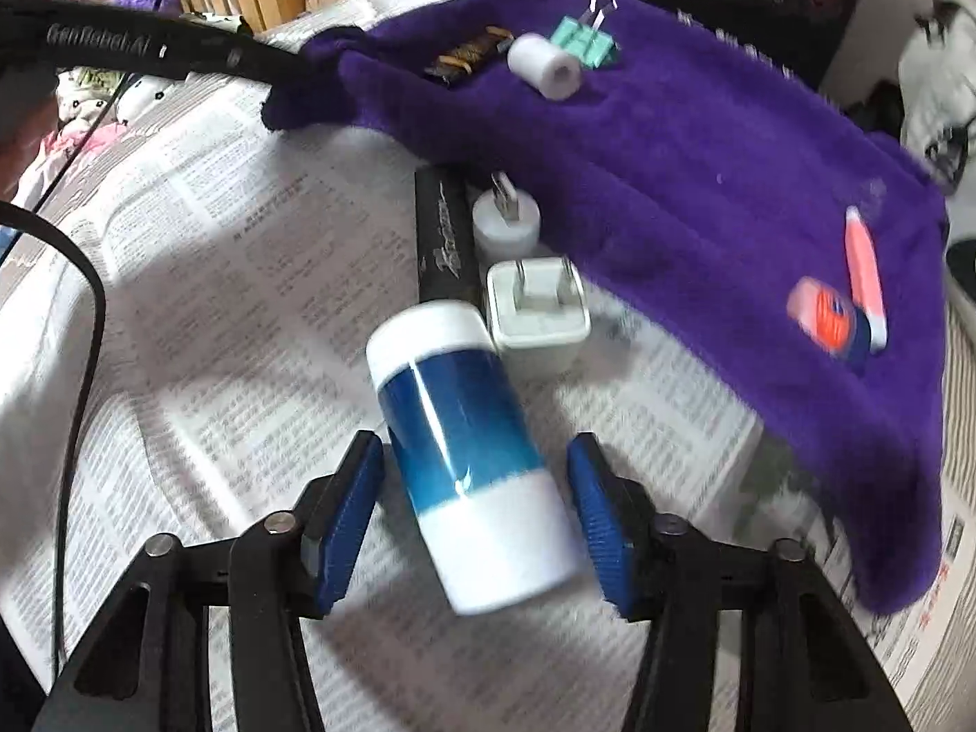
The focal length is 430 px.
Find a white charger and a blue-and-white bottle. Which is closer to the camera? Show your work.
White charger: at (536, 312), depth ~ 11.5 cm
Blue-and-white bottle: at (466, 456), depth ~ 9.1 cm
Depths: 9.1 < 11.5
Answer: blue-and-white bottle
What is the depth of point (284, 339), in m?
0.143
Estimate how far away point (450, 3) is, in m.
0.215
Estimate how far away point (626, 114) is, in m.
0.195
